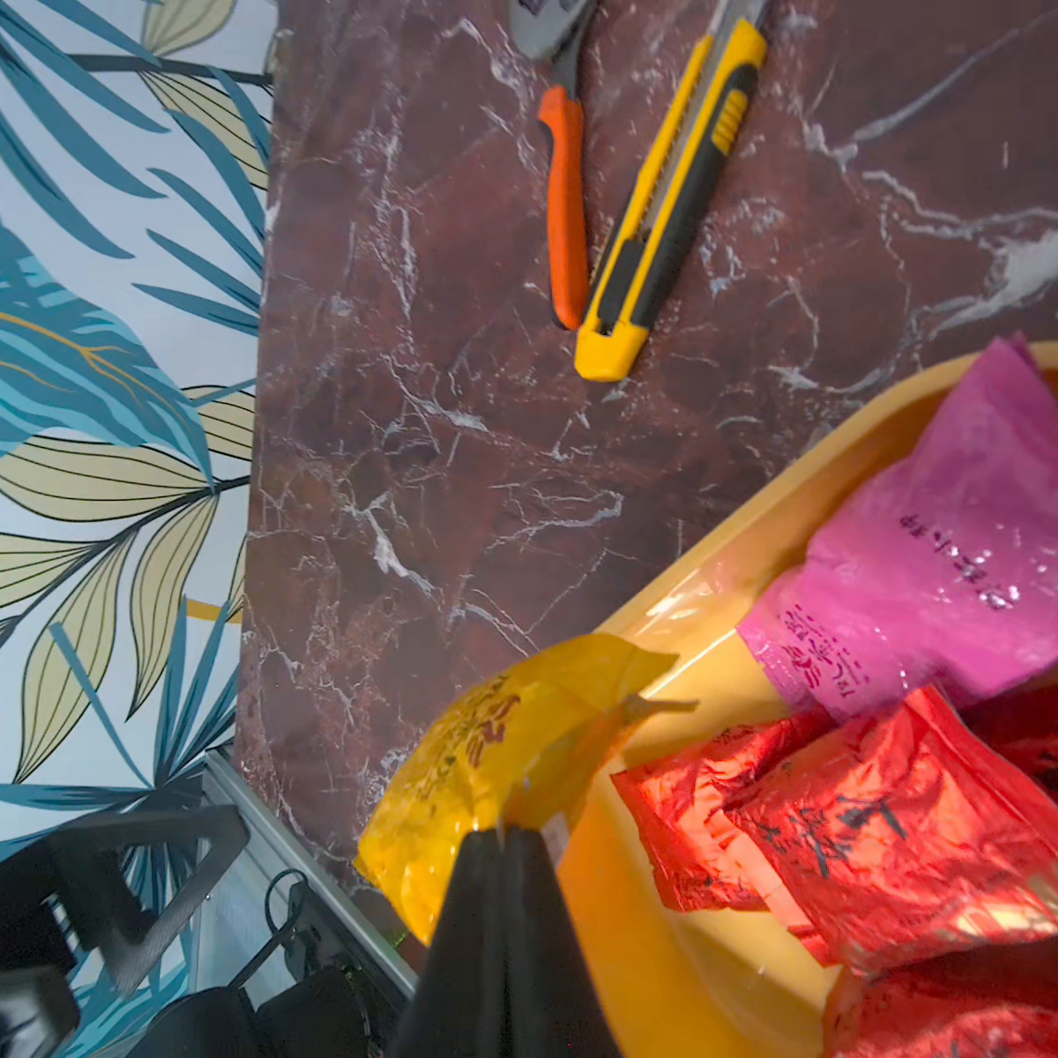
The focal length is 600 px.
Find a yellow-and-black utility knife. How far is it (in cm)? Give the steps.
Pixel: (655, 233)
Endpoints: (639, 173), (708, 202)
Span in the image = √((708 - 639)² + (202 - 173)²) = 75 px
Actual span ≈ 3.2 cm
Depth = focal length · actual span / span in the image = 600 · 3.2 / 75 = 25.6 cm
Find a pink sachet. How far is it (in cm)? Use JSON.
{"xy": [1019, 534], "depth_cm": 12.8}
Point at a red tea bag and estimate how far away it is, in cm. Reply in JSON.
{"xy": [913, 839], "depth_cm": 15.6}
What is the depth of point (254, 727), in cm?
56.5
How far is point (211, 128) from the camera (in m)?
0.561
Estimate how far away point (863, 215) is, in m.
0.212
